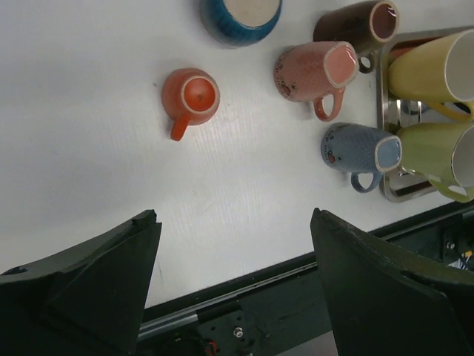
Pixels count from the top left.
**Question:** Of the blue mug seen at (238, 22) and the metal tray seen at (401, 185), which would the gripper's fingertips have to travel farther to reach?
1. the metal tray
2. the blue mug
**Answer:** 1

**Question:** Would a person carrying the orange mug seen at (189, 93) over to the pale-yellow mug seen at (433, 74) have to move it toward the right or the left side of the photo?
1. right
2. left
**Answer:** 1

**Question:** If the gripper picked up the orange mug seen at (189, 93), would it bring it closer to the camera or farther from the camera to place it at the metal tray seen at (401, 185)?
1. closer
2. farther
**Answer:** 2

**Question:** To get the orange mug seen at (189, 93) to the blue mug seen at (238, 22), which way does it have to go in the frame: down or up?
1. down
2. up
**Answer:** 2

